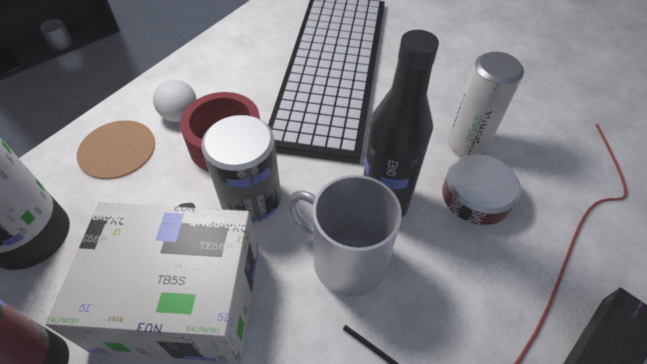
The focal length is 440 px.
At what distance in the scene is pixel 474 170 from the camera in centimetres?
51.9

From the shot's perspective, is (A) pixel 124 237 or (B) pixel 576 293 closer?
(A) pixel 124 237

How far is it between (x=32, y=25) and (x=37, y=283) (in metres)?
1.734

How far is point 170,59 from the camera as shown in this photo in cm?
68.7

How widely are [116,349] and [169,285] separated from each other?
97 mm

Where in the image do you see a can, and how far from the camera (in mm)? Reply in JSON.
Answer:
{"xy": [243, 165], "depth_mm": 428}

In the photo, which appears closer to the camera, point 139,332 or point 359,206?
point 139,332

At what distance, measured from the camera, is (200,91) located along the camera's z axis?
64.5 centimetres

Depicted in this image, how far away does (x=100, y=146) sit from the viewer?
0.576 m

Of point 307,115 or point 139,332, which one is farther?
point 307,115

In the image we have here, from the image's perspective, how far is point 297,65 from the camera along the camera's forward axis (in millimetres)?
659

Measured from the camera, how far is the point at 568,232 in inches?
20.10

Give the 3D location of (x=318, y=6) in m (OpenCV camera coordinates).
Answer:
(-0.009, -0.298, 0.744)

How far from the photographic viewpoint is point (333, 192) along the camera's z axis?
17.03 inches

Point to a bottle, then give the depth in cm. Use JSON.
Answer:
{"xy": [404, 119], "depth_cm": 39.0}

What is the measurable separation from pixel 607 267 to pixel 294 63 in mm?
482

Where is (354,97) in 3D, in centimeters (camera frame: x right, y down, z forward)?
(4.4, -11.8, 61.5)

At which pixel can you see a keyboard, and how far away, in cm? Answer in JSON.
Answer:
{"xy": [328, 81], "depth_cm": 63.4}

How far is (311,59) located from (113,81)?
4.204ft

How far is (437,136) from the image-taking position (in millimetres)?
596
